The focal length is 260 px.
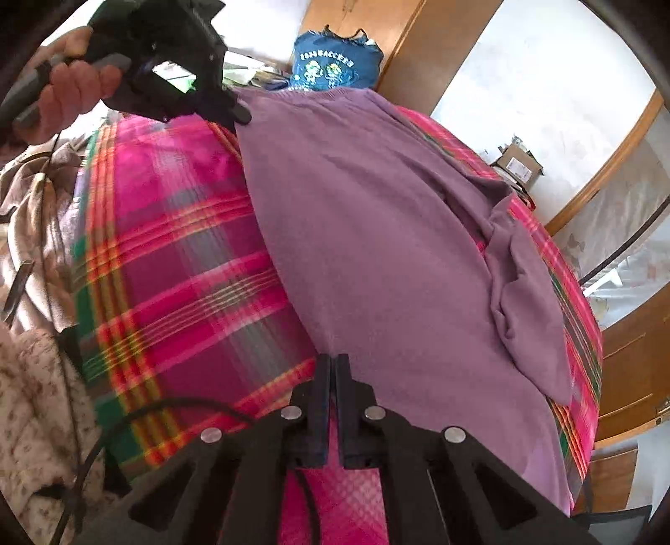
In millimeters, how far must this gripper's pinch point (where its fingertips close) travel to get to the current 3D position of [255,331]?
47

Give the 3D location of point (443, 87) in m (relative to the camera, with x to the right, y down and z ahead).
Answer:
(0.650, -1.206, 1.023)

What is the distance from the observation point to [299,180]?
18.9cm

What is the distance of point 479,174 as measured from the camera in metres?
0.417

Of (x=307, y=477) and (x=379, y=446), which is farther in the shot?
(x=307, y=477)

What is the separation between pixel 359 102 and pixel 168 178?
32.7 centimetres

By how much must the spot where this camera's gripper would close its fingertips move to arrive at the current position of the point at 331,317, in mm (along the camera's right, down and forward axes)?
(-1, -23, 21)

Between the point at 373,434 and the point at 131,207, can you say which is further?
the point at 131,207

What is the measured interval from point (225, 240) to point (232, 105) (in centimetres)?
11.0

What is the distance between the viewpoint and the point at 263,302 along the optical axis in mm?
147

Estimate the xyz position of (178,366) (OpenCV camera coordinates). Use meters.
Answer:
(-0.081, 0.037, 0.113)

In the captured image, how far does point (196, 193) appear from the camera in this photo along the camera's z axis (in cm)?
17.1

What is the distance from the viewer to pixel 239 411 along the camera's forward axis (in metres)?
0.114

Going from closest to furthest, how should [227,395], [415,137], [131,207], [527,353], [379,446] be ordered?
[379,446]
[227,395]
[131,207]
[527,353]
[415,137]

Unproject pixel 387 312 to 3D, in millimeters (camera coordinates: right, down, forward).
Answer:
(35, 12, 163)

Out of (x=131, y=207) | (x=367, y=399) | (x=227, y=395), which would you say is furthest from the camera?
(x=131, y=207)

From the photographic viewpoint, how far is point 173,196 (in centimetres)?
16.3

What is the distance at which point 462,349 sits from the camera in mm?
169

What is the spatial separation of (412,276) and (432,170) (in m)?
0.167

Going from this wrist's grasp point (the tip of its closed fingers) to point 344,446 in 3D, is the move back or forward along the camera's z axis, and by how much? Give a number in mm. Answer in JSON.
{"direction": "back", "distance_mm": 61}

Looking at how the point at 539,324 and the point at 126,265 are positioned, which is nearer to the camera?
the point at 126,265

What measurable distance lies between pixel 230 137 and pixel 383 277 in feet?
0.679

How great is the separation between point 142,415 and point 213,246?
113mm

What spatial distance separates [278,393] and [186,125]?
29.6 cm

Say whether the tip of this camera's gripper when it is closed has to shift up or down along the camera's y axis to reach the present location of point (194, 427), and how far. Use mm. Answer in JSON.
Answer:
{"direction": "down", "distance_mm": 29}

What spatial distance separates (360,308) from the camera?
15.8 cm

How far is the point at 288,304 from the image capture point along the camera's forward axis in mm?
151
